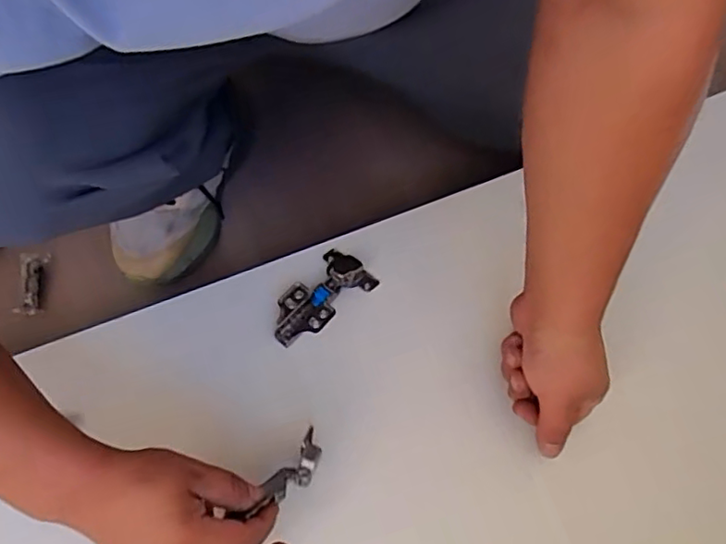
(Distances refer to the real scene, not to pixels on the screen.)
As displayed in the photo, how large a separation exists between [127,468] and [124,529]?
0.129 ft

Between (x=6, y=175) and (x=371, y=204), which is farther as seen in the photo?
(x=371, y=204)

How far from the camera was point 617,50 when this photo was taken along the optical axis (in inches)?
13.08

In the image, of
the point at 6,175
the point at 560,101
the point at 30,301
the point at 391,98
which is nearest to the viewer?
the point at 6,175

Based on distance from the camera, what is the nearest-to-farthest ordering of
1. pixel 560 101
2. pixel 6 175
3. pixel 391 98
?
pixel 6 175, pixel 560 101, pixel 391 98

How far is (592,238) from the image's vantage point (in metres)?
0.411

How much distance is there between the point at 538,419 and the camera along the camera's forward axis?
50.1cm

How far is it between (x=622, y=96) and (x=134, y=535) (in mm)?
401

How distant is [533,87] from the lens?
396mm

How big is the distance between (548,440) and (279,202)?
1.493 feet

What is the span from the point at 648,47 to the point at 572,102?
0.159 ft

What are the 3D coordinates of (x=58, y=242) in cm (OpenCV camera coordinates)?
(-35.9, -3.5, 69.0)

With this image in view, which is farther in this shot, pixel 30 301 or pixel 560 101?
pixel 30 301

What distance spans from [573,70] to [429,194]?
41.4 centimetres

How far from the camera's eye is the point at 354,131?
0.793 meters

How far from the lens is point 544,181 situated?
413mm

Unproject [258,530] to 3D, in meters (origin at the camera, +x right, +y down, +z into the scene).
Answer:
(-0.075, 0.185, 0.419)

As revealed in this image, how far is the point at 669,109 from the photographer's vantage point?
343 millimetres

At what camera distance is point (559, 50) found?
1.169ft

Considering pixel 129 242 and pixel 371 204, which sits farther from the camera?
pixel 371 204

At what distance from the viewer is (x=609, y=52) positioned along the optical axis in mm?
335

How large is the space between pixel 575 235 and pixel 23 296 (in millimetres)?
574

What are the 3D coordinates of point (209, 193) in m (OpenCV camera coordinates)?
(-0.176, -0.089, 0.682)
